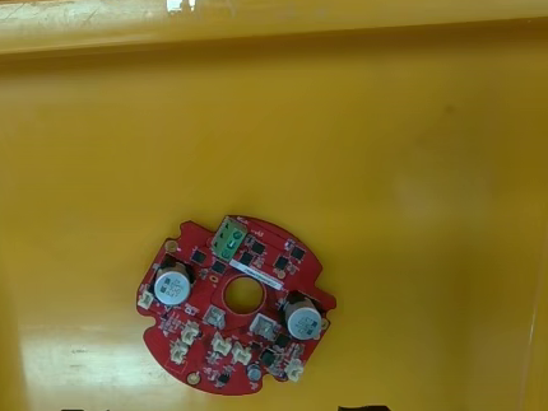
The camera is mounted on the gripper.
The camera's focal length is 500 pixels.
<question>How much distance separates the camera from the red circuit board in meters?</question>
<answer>0.237 meters.</answer>
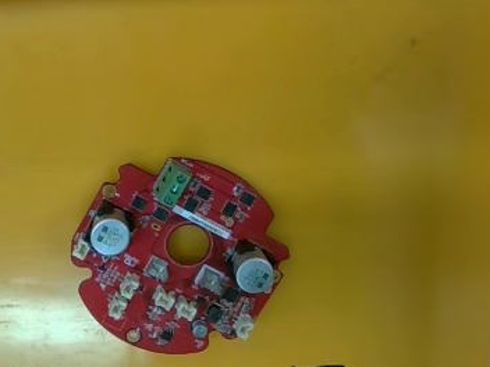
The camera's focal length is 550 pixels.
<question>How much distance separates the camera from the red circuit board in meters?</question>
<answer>0.236 meters.</answer>
